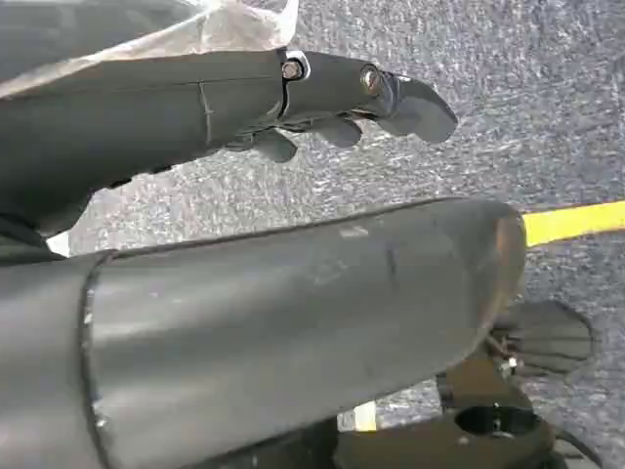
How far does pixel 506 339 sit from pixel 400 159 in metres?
0.312

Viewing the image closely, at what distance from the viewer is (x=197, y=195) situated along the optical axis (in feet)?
3.241

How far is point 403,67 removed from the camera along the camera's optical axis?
0.655 m

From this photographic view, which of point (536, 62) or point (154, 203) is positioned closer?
point (536, 62)

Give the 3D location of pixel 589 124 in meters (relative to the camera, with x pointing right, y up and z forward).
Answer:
(0.348, 0.139, 0.504)

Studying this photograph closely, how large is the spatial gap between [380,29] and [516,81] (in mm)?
243

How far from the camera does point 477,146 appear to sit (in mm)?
591

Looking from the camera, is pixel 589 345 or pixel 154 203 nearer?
pixel 589 345

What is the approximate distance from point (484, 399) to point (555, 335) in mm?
315

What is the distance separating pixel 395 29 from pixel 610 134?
0.355 meters

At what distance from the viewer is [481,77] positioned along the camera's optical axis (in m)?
0.582

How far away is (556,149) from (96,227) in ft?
4.019

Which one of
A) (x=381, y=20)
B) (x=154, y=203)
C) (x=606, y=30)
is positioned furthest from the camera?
(x=154, y=203)

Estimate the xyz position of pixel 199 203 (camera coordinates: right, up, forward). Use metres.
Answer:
(-0.260, 0.071, 0.986)

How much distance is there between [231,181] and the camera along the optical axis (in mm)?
915

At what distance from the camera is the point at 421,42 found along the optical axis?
63.6cm

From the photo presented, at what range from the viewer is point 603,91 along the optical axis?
0.493 m

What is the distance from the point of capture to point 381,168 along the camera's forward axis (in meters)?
0.691

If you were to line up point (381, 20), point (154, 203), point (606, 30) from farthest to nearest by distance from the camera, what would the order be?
point (154, 203), point (381, 20), point (606, 30)

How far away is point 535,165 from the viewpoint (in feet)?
1.783

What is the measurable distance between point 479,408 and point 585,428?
1.251ft

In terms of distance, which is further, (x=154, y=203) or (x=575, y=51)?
(x=154, y=203)

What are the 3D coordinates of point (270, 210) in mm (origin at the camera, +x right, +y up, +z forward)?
(-85, 48, 851)
